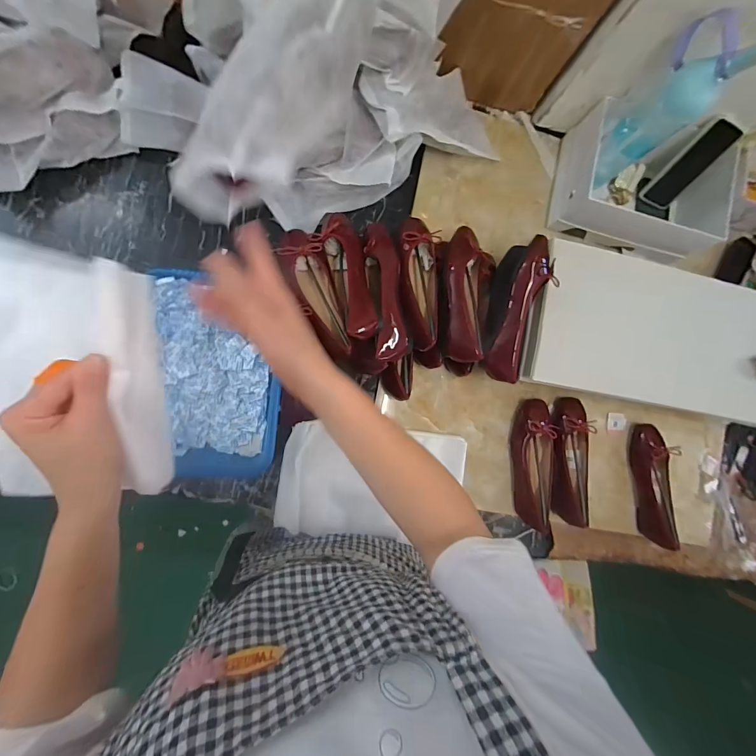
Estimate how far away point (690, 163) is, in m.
0.718
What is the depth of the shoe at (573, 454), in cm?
72.4
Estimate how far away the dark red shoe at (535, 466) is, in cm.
71.8
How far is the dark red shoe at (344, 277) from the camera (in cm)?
62.3
